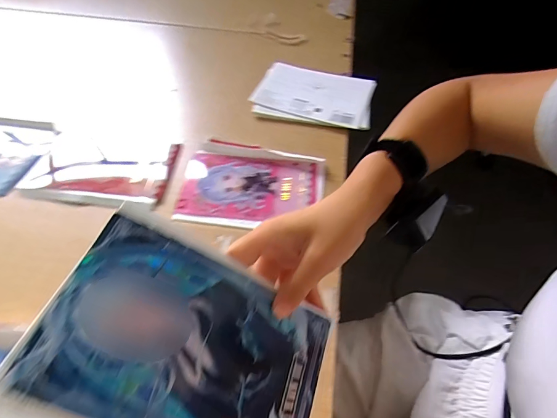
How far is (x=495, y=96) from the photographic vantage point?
323 mm

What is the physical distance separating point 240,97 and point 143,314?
713 mm

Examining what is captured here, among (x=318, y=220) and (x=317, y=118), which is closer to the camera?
(x=318, y=220)

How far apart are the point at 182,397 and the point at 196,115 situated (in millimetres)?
820

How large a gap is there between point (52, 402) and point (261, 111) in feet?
1.546

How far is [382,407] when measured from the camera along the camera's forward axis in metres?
0.461

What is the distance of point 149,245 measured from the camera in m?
0.237

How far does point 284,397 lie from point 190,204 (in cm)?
27.5

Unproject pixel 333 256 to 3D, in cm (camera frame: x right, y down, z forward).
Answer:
(3.9, 3.4, 25.9)

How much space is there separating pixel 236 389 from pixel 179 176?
0.320 meters

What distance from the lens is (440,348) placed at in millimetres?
477

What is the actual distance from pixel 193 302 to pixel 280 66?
52.1 cm

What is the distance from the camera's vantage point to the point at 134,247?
0.232 meters

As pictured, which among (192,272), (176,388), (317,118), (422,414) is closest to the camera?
(176,388)

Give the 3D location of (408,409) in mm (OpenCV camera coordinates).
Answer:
(164, 252, 461)

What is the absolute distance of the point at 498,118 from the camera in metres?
0.321

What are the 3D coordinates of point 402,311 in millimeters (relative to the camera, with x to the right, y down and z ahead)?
(183, 151, 541)

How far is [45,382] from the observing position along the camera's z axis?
186 mm

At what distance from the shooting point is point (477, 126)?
1.124 ft

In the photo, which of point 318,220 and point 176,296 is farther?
point 318,220

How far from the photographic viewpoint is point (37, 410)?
0.598ft

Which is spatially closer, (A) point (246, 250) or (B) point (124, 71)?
(A) point (246, 250)

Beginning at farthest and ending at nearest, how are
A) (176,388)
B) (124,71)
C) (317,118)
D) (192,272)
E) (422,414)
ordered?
1. (124,71)
2. (317,118)
3. (422,414)
4. (192,272)
5. (176,388)
